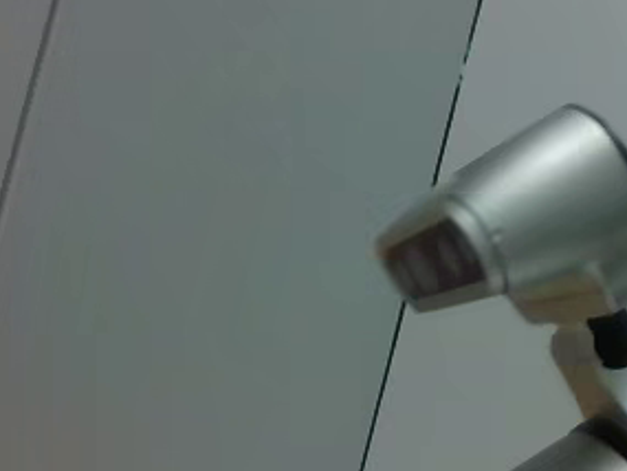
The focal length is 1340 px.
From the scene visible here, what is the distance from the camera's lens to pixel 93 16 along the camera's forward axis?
54.1 cm

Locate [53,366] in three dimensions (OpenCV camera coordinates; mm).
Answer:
(-108, 54, 552)

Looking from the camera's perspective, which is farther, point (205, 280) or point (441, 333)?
point (441, 333)

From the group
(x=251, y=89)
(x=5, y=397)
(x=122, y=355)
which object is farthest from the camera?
(x=251, y=89)

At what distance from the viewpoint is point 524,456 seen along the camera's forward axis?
2.684ft

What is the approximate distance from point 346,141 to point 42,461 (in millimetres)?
279

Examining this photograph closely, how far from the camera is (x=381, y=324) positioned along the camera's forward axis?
33.12 inches

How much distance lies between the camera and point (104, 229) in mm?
568

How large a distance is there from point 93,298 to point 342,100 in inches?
9.00

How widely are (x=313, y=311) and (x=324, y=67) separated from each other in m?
0.137

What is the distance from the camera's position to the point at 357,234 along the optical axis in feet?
2.585

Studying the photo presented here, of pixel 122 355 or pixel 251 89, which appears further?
pixel 251 89

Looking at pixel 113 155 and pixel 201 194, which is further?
pixel 201 194

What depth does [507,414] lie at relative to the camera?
82.6 cm

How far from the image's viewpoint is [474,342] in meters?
0.843

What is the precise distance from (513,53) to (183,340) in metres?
0.346

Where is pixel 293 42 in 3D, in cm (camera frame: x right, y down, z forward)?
(-1.0, -9.7, 68.5)

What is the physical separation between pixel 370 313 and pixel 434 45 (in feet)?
0.560

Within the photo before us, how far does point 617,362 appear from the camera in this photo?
1.215ft

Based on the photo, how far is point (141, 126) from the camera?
581 mm

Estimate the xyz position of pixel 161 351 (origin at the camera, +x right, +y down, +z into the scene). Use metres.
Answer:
(-0.071, 0.054, 0.621)

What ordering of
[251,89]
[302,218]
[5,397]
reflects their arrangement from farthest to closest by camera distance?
[302,218], [251,89], [5,397]

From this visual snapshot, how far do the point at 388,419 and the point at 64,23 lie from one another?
0.410 m
